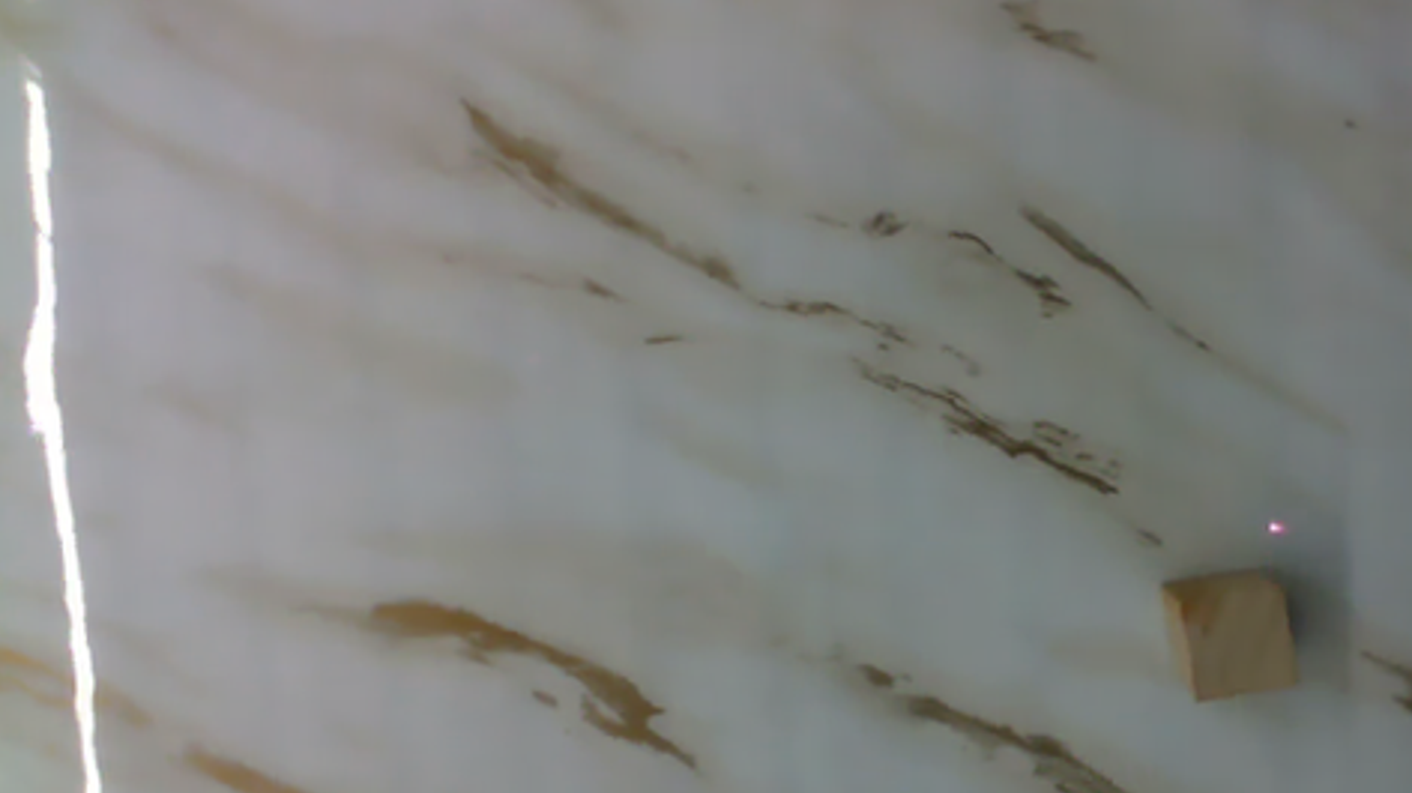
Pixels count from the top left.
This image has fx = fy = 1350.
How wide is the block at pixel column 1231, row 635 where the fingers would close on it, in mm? 35 mm
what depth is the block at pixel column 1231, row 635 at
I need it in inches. 15.6 in
